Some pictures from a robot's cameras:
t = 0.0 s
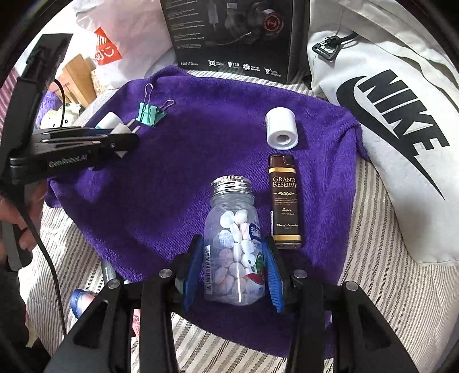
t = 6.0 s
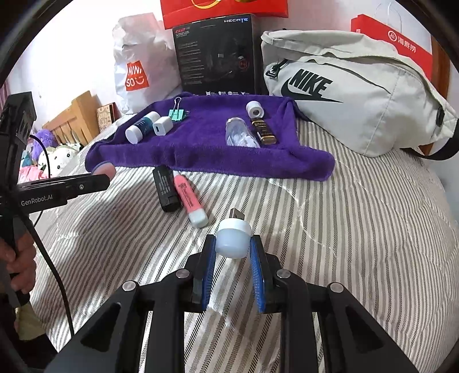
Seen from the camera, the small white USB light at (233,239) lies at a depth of 0.105 meters.
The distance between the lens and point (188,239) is 0.158 meters.
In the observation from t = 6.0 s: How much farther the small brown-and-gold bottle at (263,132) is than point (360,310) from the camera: 0.206 meters.
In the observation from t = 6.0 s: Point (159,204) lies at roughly 0.191 meters from the camera.
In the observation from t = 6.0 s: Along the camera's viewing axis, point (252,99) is 0.320 meters out.
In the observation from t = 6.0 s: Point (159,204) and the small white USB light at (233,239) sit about 0.122 meters from each other.
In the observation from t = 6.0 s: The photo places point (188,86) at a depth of 0.418 meters.
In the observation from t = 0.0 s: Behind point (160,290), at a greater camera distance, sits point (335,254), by 0.027 meters.
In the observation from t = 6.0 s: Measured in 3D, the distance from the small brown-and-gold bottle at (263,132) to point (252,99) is 0.121 meters.
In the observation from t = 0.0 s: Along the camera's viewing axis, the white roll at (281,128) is 0.139 meters out.
